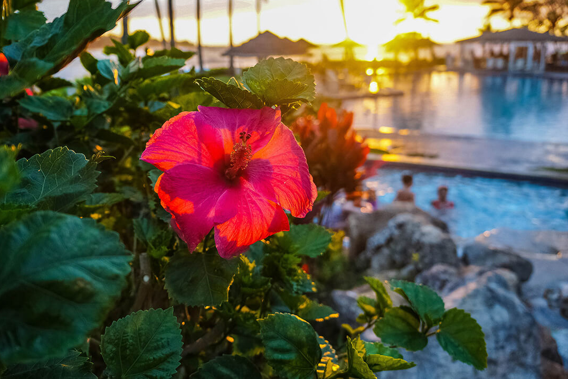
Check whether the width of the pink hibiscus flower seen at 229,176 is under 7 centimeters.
no
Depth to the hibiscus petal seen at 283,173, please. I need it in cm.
43.2
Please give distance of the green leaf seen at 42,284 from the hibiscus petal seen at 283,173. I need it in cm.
18.7
